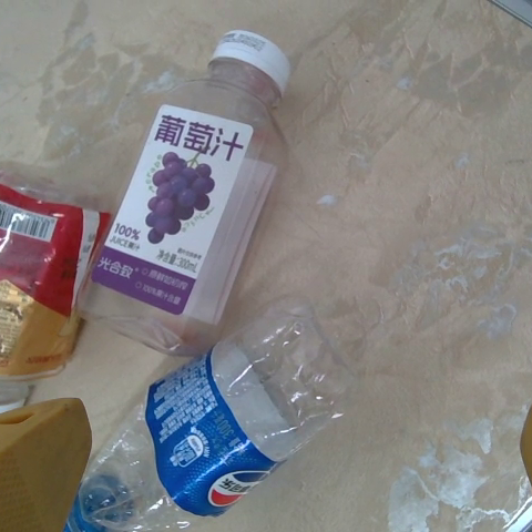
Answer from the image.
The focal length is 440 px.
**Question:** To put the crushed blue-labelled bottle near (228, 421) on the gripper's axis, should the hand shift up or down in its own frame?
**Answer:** down

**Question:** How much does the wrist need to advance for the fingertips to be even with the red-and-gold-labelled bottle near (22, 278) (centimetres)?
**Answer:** about 10.1 cm

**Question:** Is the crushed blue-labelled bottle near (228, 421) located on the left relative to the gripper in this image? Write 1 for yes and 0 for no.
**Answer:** 1

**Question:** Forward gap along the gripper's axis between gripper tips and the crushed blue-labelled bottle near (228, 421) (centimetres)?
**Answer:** about 5.5 cm

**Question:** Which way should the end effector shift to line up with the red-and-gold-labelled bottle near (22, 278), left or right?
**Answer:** left

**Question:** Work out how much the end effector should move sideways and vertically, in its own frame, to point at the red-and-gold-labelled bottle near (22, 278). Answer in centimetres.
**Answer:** left by 12.8 cm; down by 2.2 cm

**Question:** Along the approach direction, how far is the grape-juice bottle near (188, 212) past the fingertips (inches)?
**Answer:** about 4.8 in

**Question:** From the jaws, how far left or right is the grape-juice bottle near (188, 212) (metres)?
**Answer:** left by 0.054 m

